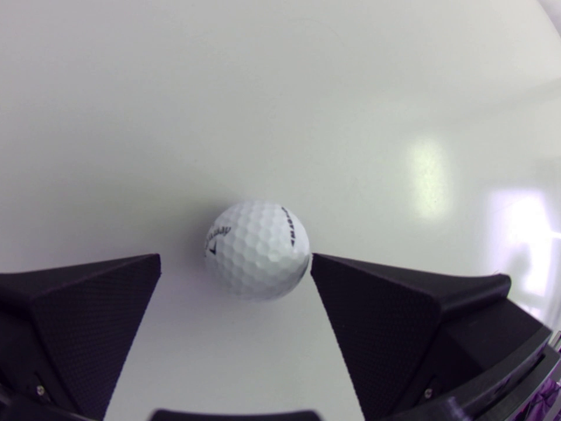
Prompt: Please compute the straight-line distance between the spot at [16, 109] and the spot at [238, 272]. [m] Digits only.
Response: 0.175

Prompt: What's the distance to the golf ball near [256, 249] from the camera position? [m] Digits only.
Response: 0.096

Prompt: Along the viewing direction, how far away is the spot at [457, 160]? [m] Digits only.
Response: 0.158

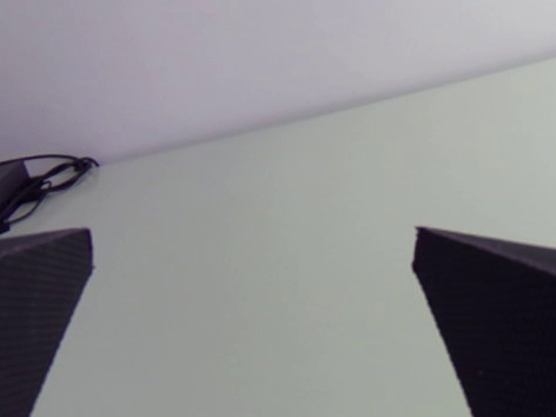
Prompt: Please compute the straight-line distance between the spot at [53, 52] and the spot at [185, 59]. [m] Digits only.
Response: 0.225

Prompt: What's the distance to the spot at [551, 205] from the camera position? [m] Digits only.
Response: 0.413

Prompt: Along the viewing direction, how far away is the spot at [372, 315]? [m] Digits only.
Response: 0.375

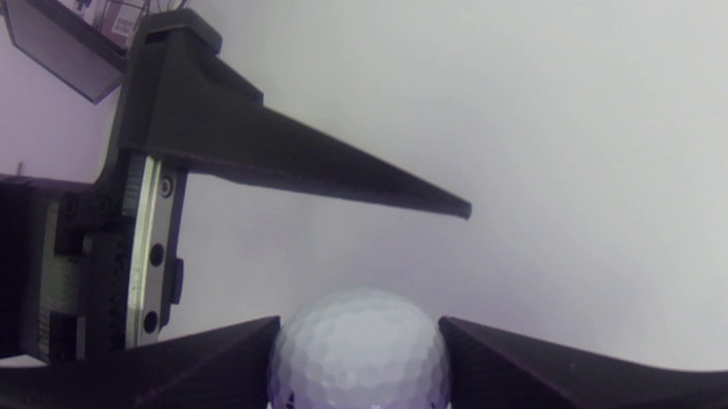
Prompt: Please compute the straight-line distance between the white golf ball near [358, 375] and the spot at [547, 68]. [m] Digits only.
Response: 0.188

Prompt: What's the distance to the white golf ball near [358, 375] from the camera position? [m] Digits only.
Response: 0.107

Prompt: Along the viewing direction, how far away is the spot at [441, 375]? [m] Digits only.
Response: 0.115

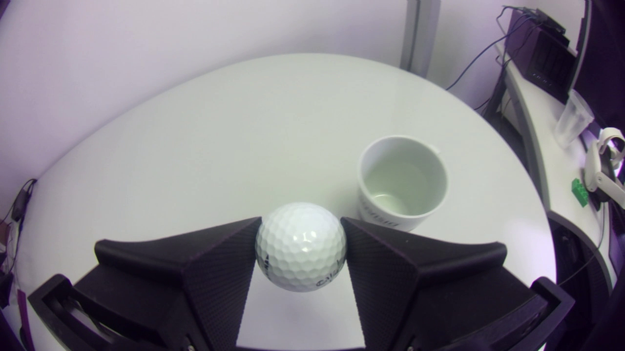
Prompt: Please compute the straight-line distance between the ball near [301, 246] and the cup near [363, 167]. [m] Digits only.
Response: 0.104

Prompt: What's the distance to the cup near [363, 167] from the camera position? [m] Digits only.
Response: 0.188

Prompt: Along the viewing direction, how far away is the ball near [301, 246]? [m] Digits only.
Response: 0.107

